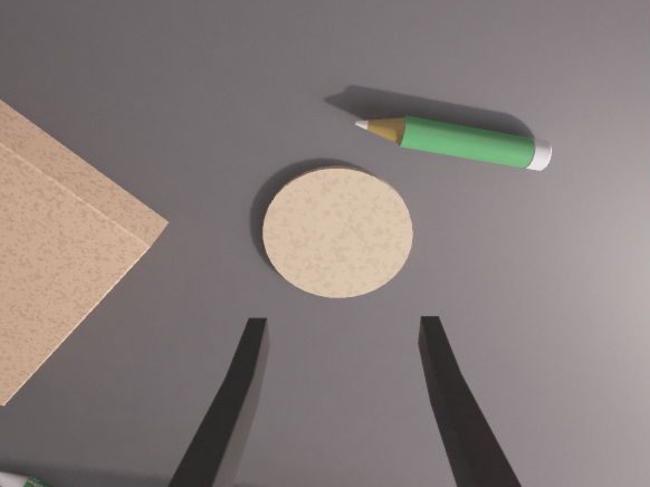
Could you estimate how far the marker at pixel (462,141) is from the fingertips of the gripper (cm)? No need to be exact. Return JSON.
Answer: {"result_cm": 11}
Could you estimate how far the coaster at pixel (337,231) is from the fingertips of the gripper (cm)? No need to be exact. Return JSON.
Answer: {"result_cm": 9}
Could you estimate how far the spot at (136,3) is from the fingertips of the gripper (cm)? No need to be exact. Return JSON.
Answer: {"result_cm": 17}
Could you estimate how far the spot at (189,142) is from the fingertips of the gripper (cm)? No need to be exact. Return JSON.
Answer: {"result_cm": 13}
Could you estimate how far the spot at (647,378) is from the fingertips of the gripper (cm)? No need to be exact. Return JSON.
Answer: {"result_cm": 27}
